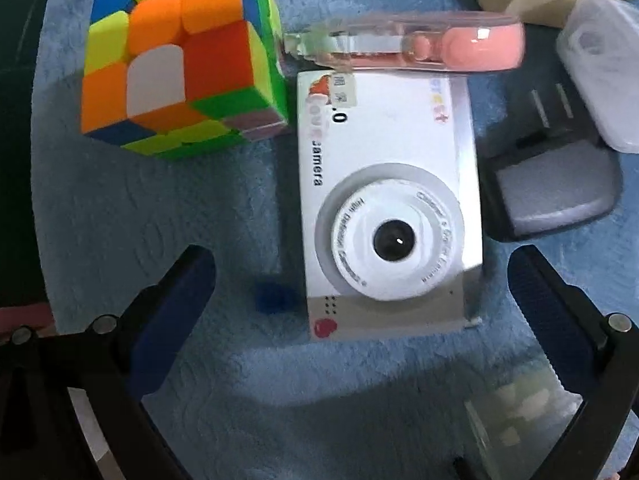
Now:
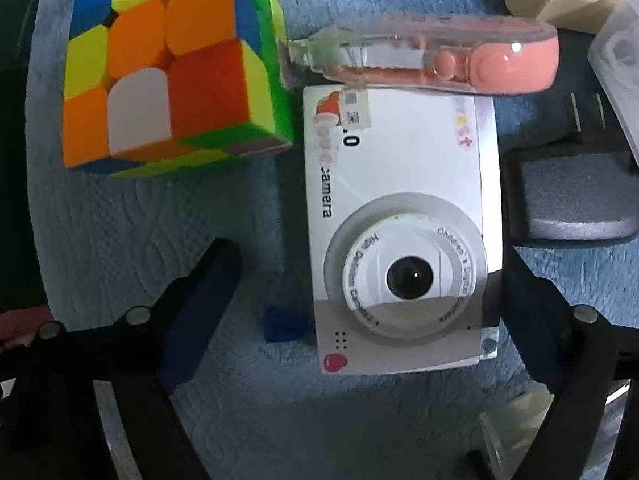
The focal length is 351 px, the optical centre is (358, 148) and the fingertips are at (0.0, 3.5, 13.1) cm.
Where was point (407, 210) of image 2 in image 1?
[390, 176]
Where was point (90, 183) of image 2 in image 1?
[95, 167]
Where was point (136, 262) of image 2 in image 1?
[136, 242]
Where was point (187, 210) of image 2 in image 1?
[187, 190]
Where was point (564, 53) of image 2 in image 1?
[532, 46]
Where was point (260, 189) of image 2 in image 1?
[255, 170]
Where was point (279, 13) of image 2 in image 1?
[276, 11]
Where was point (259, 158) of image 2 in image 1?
[256, 140]
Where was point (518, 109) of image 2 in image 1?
[491, 96]
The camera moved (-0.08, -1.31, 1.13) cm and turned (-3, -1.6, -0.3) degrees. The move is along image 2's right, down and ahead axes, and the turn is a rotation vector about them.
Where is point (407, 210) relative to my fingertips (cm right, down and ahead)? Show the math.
Same point in image 1: (390, 176)
Lens distortion: small
Corrected for the turn = (390, 176) rotated by (3, 1.6, 0.3) degrees = (400, 158)
Disparity in y = 158 - 210 = -52 px
Pixels from centre = 158 - 148 = 10 px
Depth = (focal length * move down - pixels from centre * move ahead) / disparity = (351 * (-1.31) - 10 * 1.13) / (-52) = (-459.81 - 11.3) / (-52) = -471.11 / (-52) = 9.1 cm
Right of the camera = (x - centre x) * depth / focal length = (407 - 358) * 9.1 / 351 = 1.3 cm
Down from the camera = (y - centre y) * depth / focal length = (210 - 148) * 9.1 / 351 = 1.6 cm
From the fingertips = (right, down, depth) - fingertips = (1.3, 1.6, 9.1) - (0.0, 3.5, 13.1) = (1.3, -1.9, -4.0) cm
Between the fingers? no
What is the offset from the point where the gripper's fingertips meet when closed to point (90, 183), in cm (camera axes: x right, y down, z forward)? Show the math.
Same point in image 1: (95, 167)
Lens distortion: too large to triangulate
Depth by eye: about 11.5 cm
Right of the camera: about -11.3 cm
Down from the camera: about 1.5 cm
From the fingertips = (right, down, depth) - fingertips = (-11.3, 1.5, 11.5) - (0.0, 3.5, 13.1) = (-11.3, -2.0, -1.6) cm
Between the fingers? no
